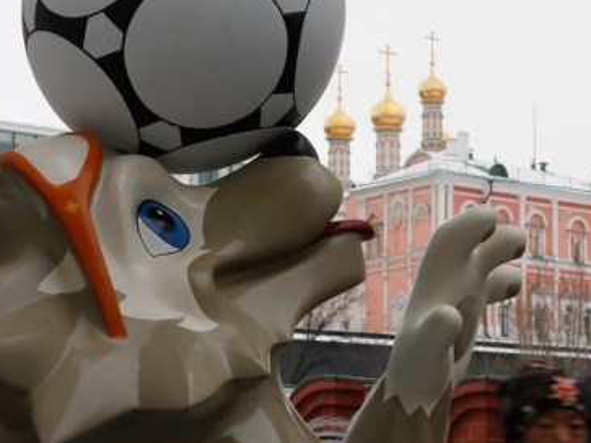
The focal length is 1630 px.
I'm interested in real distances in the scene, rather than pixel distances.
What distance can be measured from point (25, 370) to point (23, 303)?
13cm

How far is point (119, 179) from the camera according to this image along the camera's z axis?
104 inches

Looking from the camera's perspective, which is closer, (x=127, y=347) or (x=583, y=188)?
(x=127, y=347)

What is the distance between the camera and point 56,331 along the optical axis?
247 cm

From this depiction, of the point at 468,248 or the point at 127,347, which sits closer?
the point at 127,347

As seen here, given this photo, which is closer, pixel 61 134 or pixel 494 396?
pixel 61 134

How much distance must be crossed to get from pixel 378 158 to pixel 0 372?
69170mm

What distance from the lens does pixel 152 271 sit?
258 cm

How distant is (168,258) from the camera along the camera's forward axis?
2626 mm

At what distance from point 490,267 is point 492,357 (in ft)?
50.2

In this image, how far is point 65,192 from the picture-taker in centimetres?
256

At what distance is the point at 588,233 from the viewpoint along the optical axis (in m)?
57.6

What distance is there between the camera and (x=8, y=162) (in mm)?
2611

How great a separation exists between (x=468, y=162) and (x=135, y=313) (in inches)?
2236

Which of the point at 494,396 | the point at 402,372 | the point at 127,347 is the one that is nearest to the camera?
the point at 127,347

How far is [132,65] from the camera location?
271 centimetres

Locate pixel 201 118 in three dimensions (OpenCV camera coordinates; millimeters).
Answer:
(-161, -177, 2779)

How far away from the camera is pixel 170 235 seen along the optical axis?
267cm

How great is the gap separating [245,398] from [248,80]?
534mm

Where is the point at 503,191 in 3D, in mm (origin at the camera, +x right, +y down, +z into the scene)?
(7129, -1031, 55668)

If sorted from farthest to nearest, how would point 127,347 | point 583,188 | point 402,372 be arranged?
point 583,188 → point 402,372 → point 127,347

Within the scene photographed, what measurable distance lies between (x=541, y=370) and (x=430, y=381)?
0.28m

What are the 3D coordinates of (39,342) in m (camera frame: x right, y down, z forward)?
(-0.38, 0.18, 2.44)
